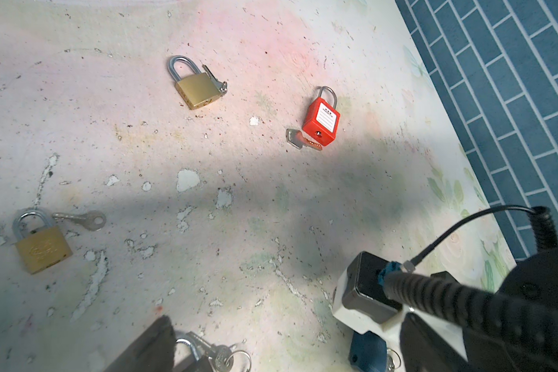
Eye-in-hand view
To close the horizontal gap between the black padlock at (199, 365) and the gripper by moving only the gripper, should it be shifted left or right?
left
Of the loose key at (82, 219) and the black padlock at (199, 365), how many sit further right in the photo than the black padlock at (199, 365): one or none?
none
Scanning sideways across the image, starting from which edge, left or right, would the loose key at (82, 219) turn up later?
right
